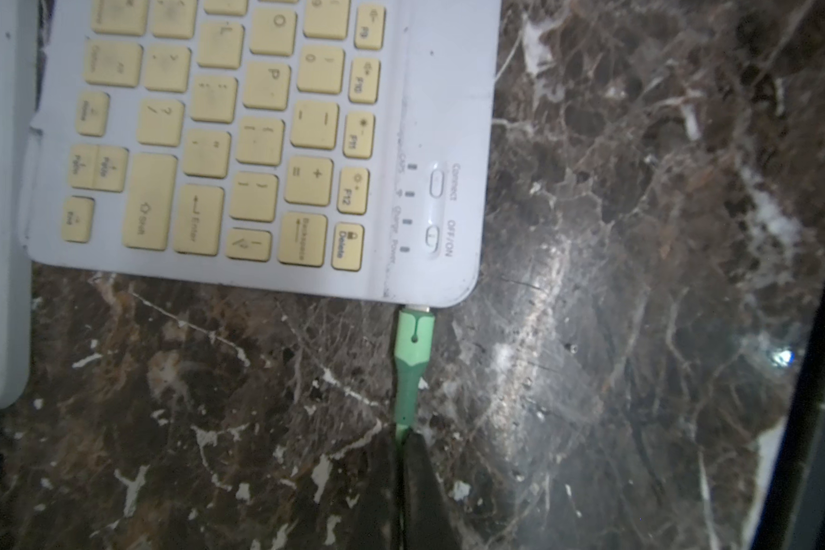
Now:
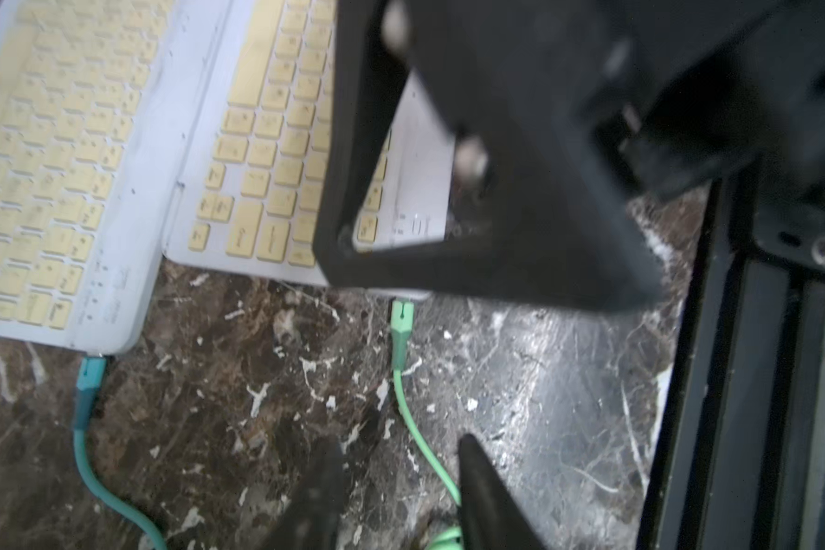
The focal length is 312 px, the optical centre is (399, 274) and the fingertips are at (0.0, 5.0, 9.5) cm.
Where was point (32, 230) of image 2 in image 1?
out of view
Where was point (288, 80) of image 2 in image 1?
out of view
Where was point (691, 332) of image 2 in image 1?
[819, 365]
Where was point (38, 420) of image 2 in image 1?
out of view
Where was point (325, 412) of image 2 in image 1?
[234, 507]
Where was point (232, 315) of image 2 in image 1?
[84, 362]
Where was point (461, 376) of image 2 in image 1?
[444, 447]
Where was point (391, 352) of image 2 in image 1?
[333, 413]
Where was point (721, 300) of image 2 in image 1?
out of view
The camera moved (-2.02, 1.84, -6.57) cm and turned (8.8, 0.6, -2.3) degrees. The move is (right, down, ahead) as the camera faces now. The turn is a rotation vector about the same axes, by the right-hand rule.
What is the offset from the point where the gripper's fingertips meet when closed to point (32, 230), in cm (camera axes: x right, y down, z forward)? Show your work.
In image 1: out of view, so can't triangulate
Depth ~ 17.0 cm
Right of the camera = (x - centre x) * depth / focal length = (32 - 399) * 17.0 / 312 = -20.0 cm
Down from the camera = (y - centre y) * depth / focal length = (230 - 274) * 17.0 / 312 = -2.4 cm
Offset = (right, down, depth) - fingertips = (-20.0, -2.4, 17.0) - (0.0, 5.0, 9.5) = (-20.0, -7.4, 7.5) cm
Between the fingers? no
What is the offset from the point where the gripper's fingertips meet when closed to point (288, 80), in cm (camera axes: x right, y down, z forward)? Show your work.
In image 1: out of view, so can't triangulate
Depth ~ 18.4 cm
Right of the camera ~ -6.5 cm
Down from the camera ~ -10.7 cm
Offset = (right, down, depth) - fingertips = (-6.5, -10.7, 18.4) - (0.0, 5.0, 9.5) = (-6.5, -15.7, 8.9) cm
Between the fingers? no
